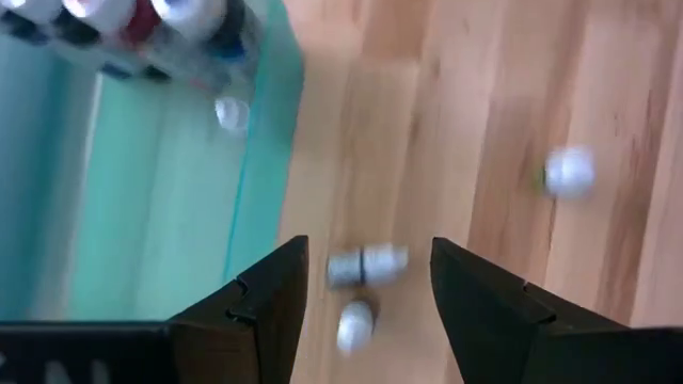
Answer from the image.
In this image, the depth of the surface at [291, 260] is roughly 8.7 centimetres.
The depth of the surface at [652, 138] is 18.2 centimetres.
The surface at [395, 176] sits 21.4 centimetres from the camera.
